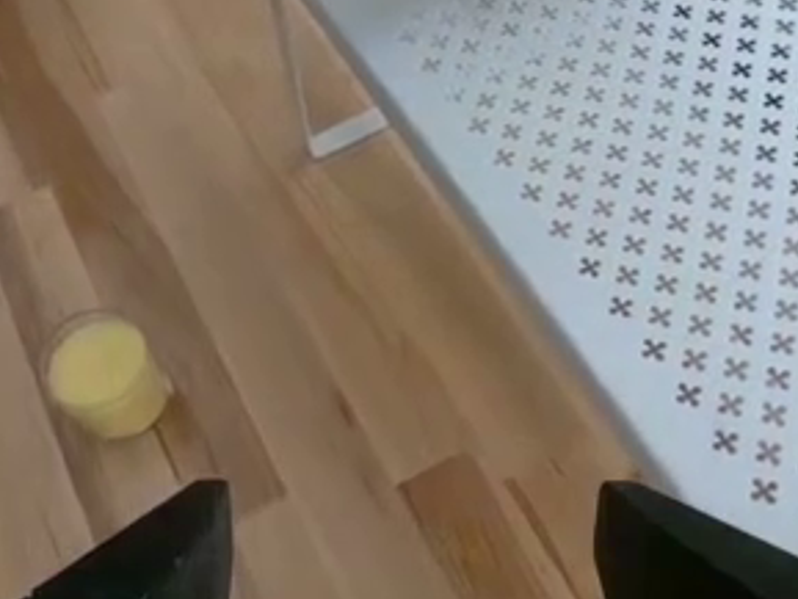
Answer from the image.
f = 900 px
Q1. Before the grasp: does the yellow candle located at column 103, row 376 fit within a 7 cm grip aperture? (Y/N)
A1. Y

